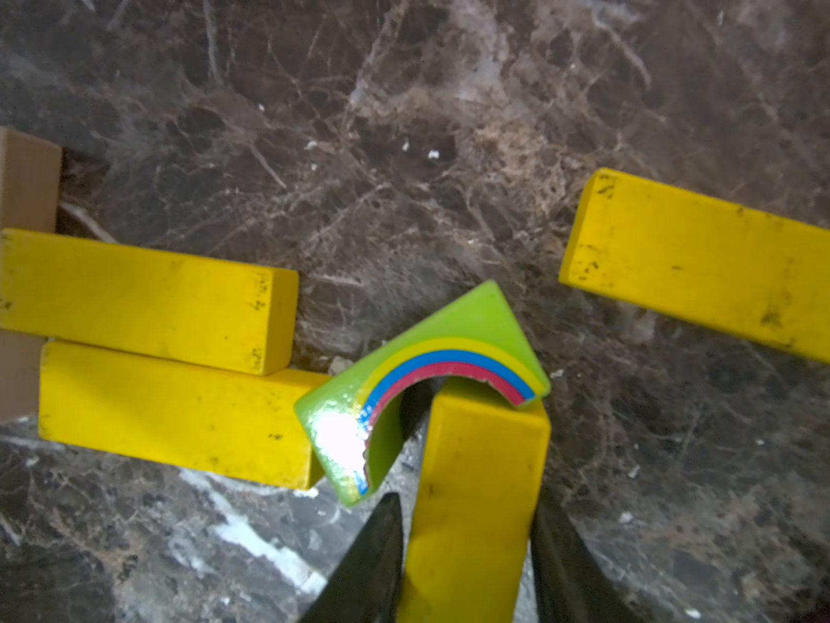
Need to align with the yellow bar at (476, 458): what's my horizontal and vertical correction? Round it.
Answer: 0 cm right, then 2 cm up
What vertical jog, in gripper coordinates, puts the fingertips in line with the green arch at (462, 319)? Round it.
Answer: 5 cm up
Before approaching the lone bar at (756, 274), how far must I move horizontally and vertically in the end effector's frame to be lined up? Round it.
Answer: 7 cm right, then 6 cm up
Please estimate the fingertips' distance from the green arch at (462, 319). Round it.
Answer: 5 cm
